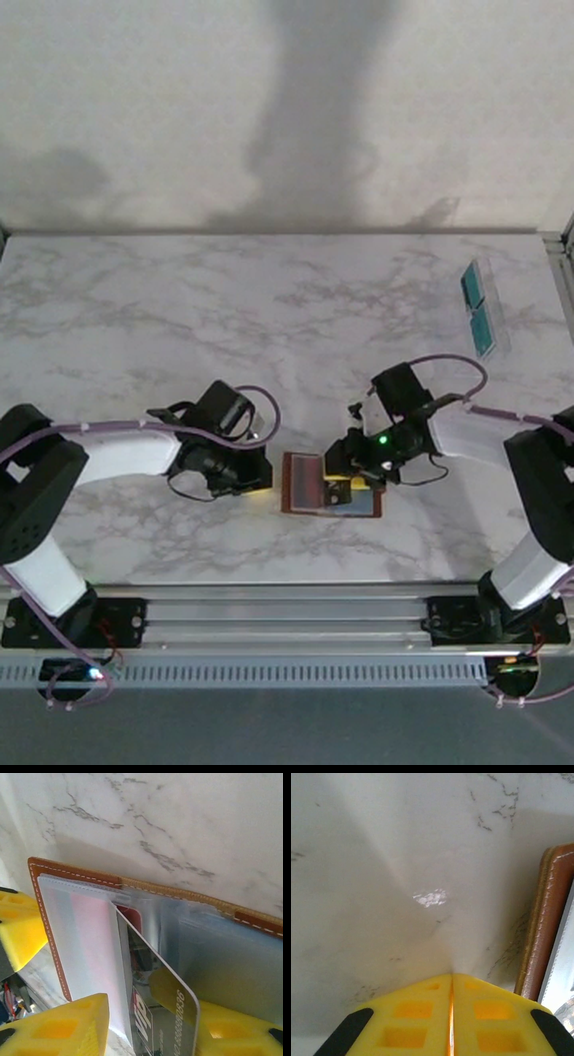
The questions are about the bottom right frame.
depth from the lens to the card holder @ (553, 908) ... 87 mm
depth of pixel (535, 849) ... 84 mm
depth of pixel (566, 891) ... 86 mm
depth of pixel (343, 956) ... 63 mm
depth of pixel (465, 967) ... 92 mm
